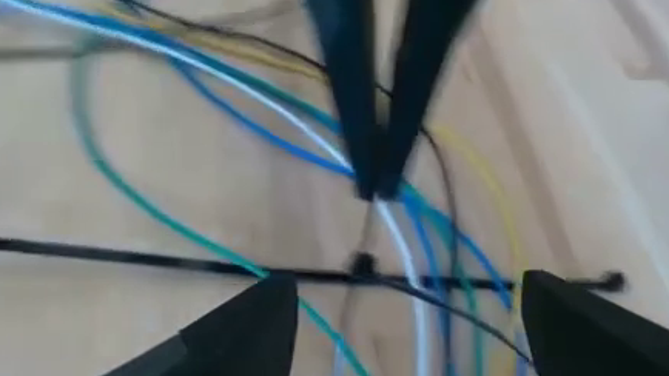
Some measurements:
Tell me how far into the scene pixel <116, 47> sits, measured from the camera. A rough figure will do.
Around 25 cm.
Pixel <304, 105> or pixel <447, 350>: which one is nearer the camera?
Pixel <447, 350>.
the depth at pixel <506, 268>? A rough figure will do.
Around 19 cm.
Could you estimate how far pixel <279, 127> is from the camera? A rough figure will do.
Around 23 cm.
